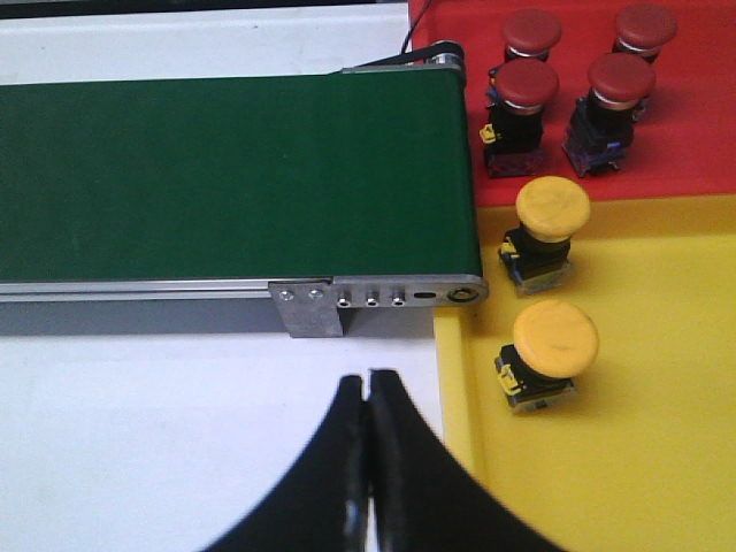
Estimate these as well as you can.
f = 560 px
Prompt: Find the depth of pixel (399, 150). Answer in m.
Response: 0.333 metres

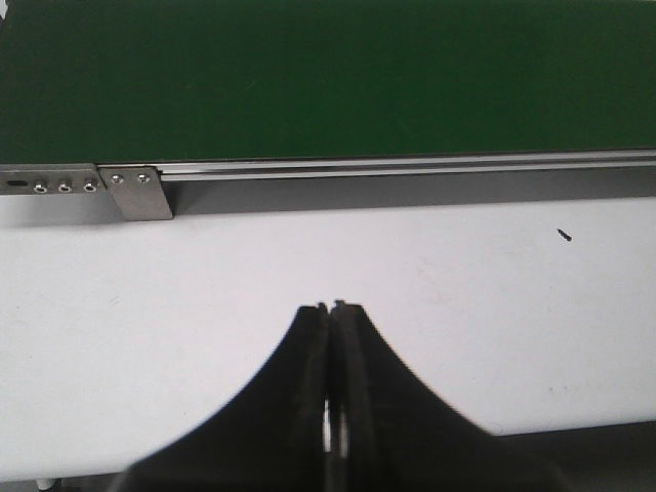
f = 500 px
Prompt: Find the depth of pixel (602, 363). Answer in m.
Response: 0.351 metres

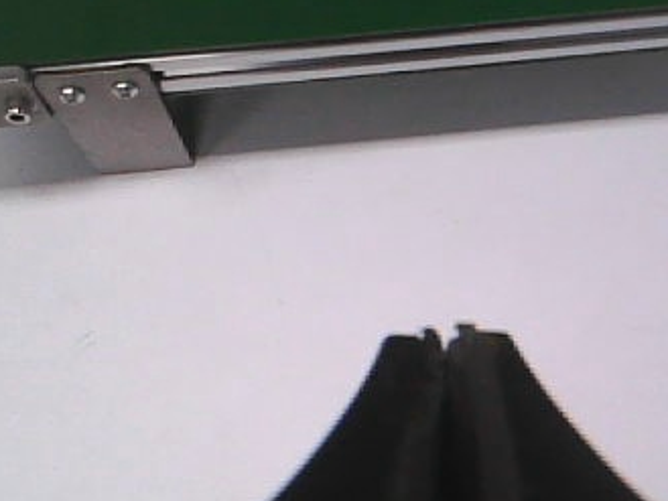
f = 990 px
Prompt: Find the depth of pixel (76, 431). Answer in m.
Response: 0.334 metres

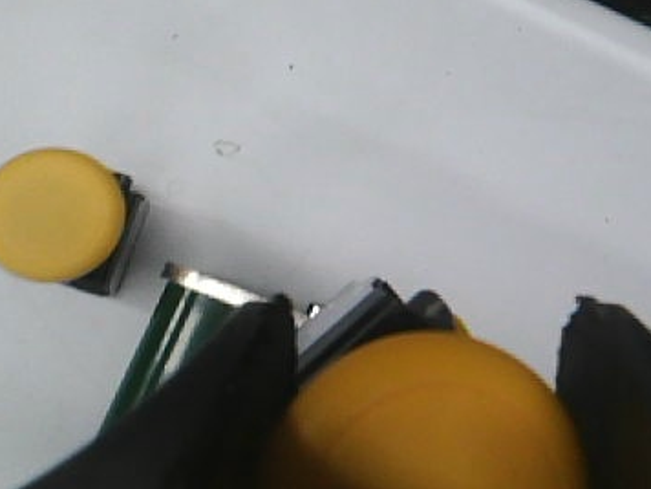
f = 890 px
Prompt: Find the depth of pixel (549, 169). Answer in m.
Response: 0.350 metres

